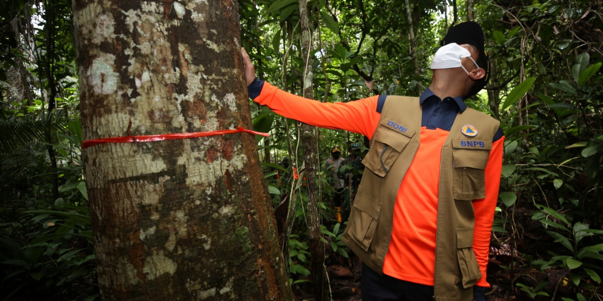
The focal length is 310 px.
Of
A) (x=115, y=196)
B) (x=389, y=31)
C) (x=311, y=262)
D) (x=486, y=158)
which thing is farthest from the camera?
(x=389, y=31)

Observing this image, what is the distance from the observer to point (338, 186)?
18.3 ft

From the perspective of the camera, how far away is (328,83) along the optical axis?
2.38 m

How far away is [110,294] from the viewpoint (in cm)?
72

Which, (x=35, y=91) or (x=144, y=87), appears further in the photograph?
(x=35, y=91)

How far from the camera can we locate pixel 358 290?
290cm

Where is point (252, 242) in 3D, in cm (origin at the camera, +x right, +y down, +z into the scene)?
(-13, 24, 82)

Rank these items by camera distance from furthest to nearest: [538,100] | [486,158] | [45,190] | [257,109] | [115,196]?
[45,190], [538,100], [257,109], [486,158], [115,196]

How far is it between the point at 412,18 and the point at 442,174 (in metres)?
4.66

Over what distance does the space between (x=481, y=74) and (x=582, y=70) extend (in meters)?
1.42

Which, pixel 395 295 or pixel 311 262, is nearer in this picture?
pixel 395 295

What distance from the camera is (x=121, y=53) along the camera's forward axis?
2.39 feet

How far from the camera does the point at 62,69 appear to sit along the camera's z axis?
16.0 ft

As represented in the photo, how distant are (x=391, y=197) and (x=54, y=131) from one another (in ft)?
18.9

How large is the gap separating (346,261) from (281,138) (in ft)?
6.09

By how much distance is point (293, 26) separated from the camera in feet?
8.24

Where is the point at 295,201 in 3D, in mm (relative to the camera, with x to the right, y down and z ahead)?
(-43, 338, 2090)

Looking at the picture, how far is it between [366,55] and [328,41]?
3885mm

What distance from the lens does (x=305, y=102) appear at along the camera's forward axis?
1495 millimetres

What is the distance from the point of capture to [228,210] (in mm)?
792

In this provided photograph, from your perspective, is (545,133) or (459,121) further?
(545,133)

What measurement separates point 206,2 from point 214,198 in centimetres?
52

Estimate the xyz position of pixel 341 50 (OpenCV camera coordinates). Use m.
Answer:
(0.37, -0.94, 2.93)
